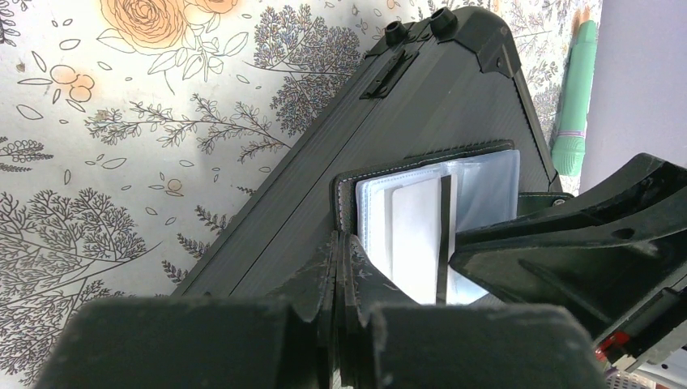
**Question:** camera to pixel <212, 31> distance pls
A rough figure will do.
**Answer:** roughly 20 cm

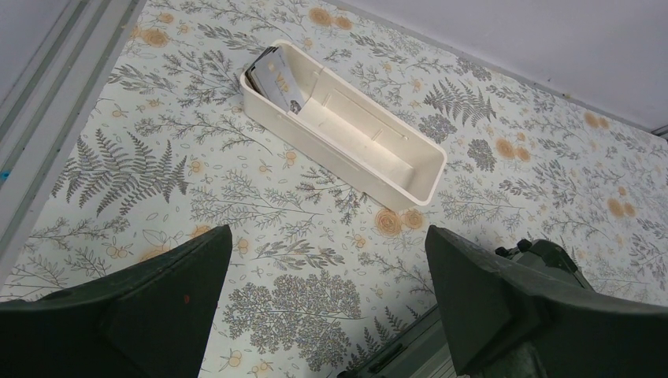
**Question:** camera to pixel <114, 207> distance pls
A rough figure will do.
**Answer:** roughly 35 cm

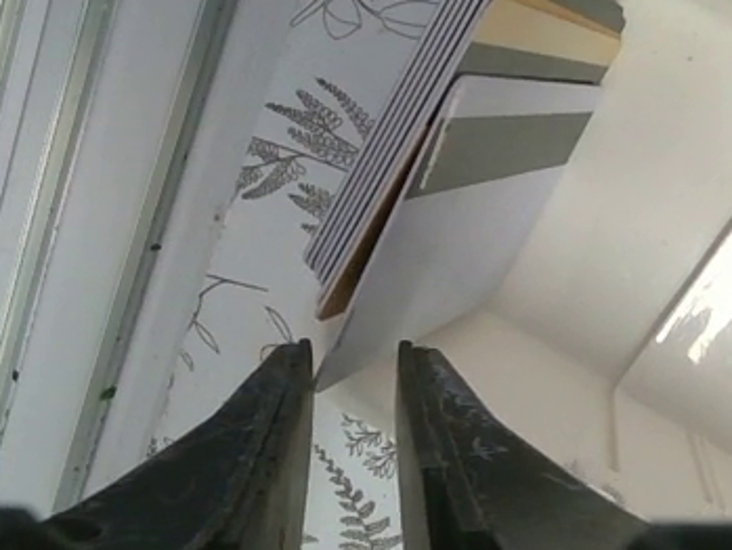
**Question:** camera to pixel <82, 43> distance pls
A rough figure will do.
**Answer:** roughly 24 cm

